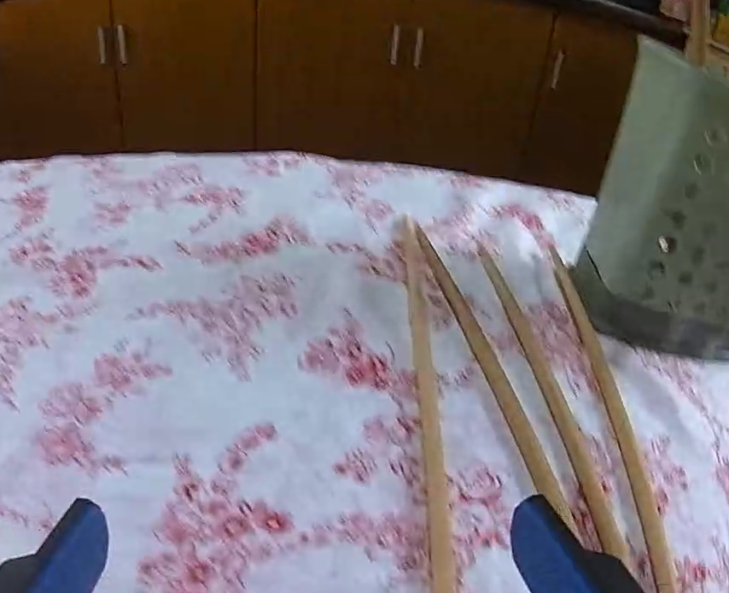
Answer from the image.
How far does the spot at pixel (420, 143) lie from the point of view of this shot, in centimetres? Roughly 143.0 cm from the viewpoint.
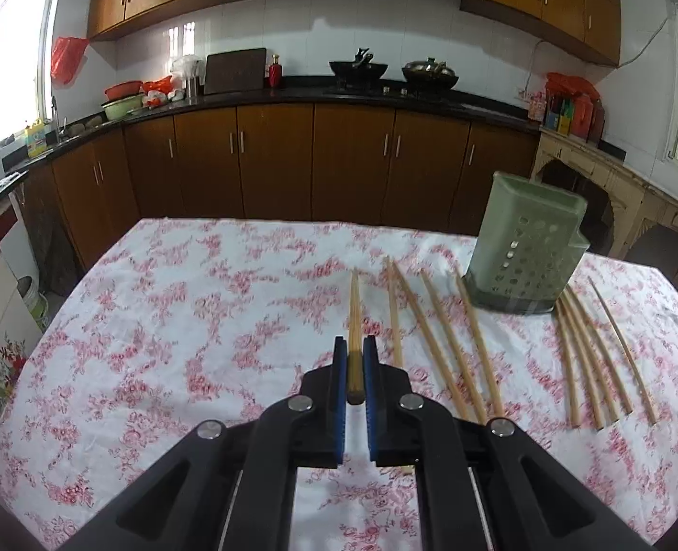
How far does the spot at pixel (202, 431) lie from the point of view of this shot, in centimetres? Roughly 6.8 cm from the viewpoint.
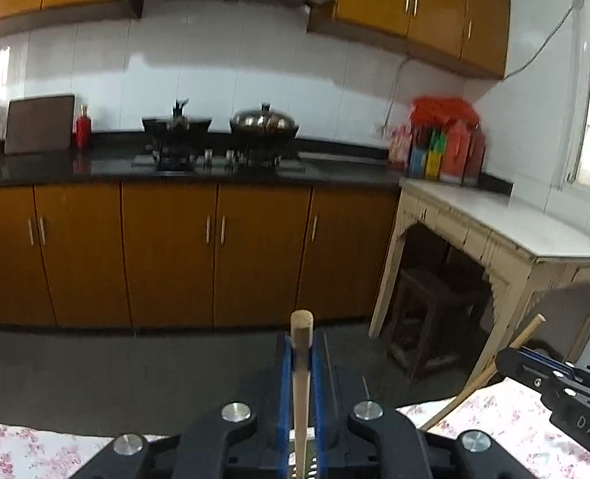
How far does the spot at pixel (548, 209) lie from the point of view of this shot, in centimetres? Roughly 147.1 cm from the viewpoint.
